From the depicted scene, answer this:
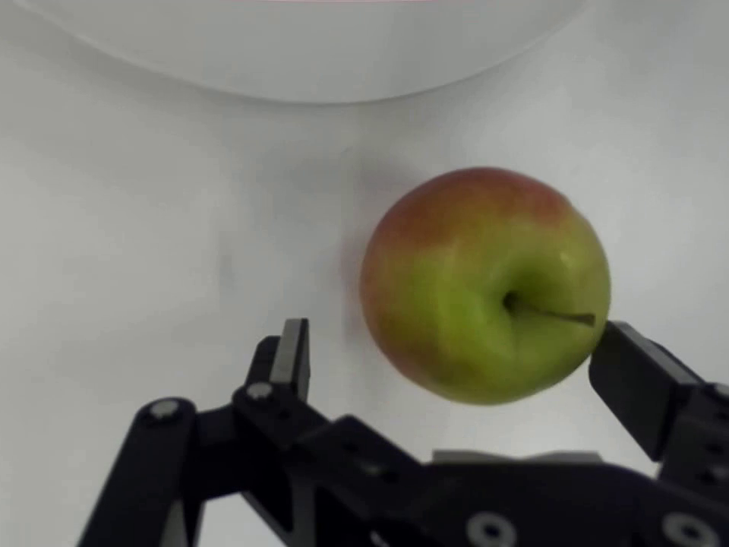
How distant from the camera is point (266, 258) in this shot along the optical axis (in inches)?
7.48

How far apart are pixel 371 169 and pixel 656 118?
0.358 ft

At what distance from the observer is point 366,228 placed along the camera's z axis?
0.639 feet

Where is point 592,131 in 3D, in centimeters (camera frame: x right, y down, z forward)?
(8.3, -5.2, 20.5)

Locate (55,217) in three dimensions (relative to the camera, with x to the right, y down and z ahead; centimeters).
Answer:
(-9.8, -1.8, 17.5)

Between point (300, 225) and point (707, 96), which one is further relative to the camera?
point (707, 96)

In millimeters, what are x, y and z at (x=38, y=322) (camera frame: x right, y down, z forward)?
(-106, 16, 180)

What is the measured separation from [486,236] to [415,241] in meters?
0.018

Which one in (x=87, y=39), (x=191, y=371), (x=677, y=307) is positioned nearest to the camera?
(x=87, y=39)

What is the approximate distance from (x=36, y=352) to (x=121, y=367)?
0.027 m

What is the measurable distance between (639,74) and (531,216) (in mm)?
100

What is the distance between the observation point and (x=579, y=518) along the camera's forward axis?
0.088 meters

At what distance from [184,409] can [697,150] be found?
20.6cm

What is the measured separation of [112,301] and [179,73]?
0.077 m

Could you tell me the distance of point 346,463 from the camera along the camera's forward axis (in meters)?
0.091

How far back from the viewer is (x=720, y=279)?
22.7cm

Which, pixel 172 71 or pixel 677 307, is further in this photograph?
pixel 677 307

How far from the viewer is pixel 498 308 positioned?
0.146 m

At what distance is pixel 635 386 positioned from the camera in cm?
14.4

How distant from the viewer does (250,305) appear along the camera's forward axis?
19.2 cm

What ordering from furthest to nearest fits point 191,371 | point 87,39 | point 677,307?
point 677,307, point 191,371, point 87,39

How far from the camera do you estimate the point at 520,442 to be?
0.224m

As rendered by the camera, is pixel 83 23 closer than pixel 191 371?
Yes
